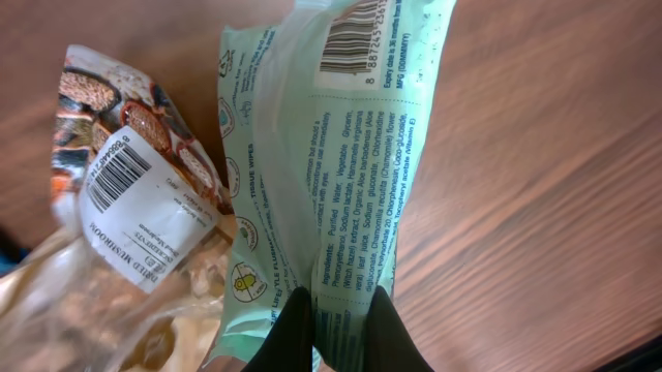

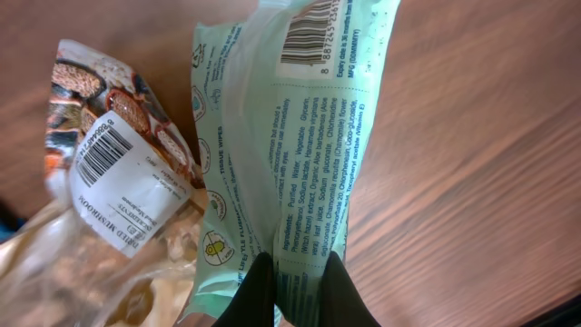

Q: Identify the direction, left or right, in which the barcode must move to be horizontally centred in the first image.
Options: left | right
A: right
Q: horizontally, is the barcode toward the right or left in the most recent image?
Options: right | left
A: left
